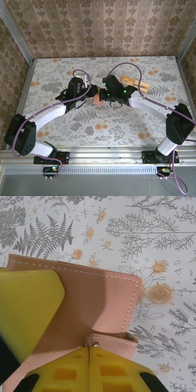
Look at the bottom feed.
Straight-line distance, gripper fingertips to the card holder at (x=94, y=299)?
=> 3.3 cm.
